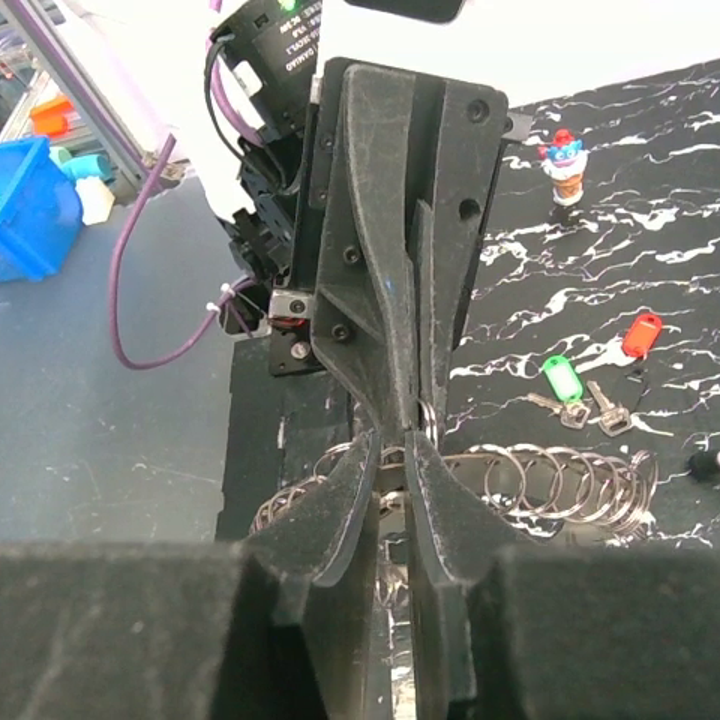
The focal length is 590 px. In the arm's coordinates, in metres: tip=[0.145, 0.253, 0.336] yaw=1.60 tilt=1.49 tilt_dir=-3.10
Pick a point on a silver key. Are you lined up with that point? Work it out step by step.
Silver key: pixel (615, 419)
Going straight down, the gripper lands at: (405, 470)
Gap right in the picture ≈ 0.113 m
Gap up in the picture ≈ 0.174 m
Picture right, in the arm's axes = (cos(yaw), sin(yaw)) = (cos(1.60), sin(1.60)) = (-0.029, 1.000)
Picture up, in the arm's axes = (-sin(yaw), cos(yaw)) = (-1.000, -0.029)
Move = gap right × picture right + gap up × picture up = 0.113 × (-0.029, 1.000) + 0.174 × (-1.000, -0.029) = (-0.177, 0.108) m
New position = tip + move = (0.145, 0.253) + (-0.177, 0.108) = (-0.032, 0.361) m
Length of the move = √((-0.177)² + 0.108²) = 0.207 m
Lined up (within 0.02 m)? 0.207 ≥ 0.02, so no
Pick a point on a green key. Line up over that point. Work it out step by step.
Green key: pixel (558, 371)
Going straight down, the gripper lands at: (405, 470)
Gap right in the picture ≈ 0.076 m
Gap up in the picture ≈ 0.226 m
Picture right, in the arm's axes = (cos(yaw), sin(yaw)) = (cos(1.60), sin(1.60)) = (-0.029, 1.000)
Picture up, in the arm's axes = (-sin(yaw), cos(yaw)) = (-1.000, -0.029)
Move = gap right × picture right + gap up × picture up = 0.076 × (-0.029, 1.000) + 0.226 × (-1.000, -0.029) = (-0.228, 0.069) m
New position = tip + move = (0.145, 0.253) + (-0.228, 0.069) = (-0.083, 0.322) m
Length of the move = √((-0.228)² + 0.069²) = 0.238 m
Already lined up (within 0.02 m)? 0.238 ≥ 0.02, so no
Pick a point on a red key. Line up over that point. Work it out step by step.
Red key: pixel (645, 329)
Going straight down, the gripper lands at: (405, 470)
Gap right in the picture ≈ 0.156 m
Gap up in the picture ≈ 0.257 m
Picture right, in the arm's axes = (cos(yaw), sin(yaw)) = (cos(1.60), sin(1.60)) = (-0.029, 1.000)
Picture up, in the arm's axes = (-sin(yaw), cos(yaw)) = (-1.000, -0.029)
Move = gap right × picture right + gap up × picture up = 0.156 × (-0.029, 1.000) + 0.257 × (-1.000, -0.029) = (-0.262, 0.149) m
New position = tip + move = (0.145, 0.253) + (-0.262, 0.149) = (-0.117, 0.402) m
Length of the move = √((-0.262)² + 0.149²) = 0.301 m
Already lined up (within 0.02 m)? 0.301 ≥ 0.02, so no
